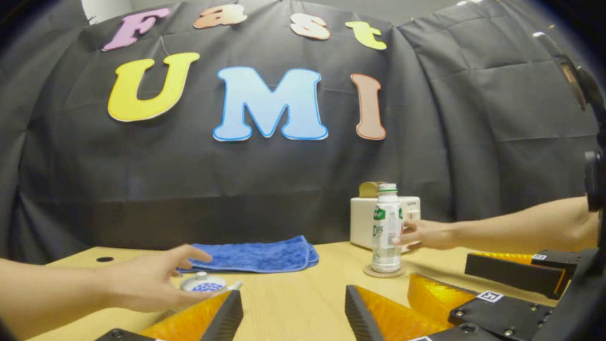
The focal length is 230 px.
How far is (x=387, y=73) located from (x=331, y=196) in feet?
2.487

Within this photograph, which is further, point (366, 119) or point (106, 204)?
point (366, 119)

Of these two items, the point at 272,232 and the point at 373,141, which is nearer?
the point at 272,232

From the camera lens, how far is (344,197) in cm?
77.7

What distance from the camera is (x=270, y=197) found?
0.704 m

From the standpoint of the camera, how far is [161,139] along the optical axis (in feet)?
2.083

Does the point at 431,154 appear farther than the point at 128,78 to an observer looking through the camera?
Yes

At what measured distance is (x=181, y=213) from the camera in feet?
2.043

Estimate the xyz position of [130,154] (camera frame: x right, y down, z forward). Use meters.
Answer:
(-0.575, -0.082, 0.594)

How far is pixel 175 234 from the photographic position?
0.610 meters

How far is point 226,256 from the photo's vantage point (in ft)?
1.612

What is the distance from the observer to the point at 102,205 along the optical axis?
0.539 metres

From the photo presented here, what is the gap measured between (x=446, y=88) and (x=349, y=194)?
2.437 feet

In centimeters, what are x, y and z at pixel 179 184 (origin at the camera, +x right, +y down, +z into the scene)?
(-38.7, 4.0, 63.1)

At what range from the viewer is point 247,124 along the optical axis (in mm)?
724

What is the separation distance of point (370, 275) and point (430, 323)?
0.398 meters

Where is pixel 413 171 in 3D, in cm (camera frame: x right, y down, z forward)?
(46.1, -0.6, 86.5)

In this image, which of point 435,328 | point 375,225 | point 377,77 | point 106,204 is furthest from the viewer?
point 377,77

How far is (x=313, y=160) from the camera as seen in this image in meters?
0.766

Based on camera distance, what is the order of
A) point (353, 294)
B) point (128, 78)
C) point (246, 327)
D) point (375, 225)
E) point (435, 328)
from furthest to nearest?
point (128, 78)
point (375, 225)
point (246, 327)
point (353, 294)
point (435, 328)

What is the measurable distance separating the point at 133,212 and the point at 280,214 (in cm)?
50.3

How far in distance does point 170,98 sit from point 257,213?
1.823 feet

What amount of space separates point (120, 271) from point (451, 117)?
3.744ft
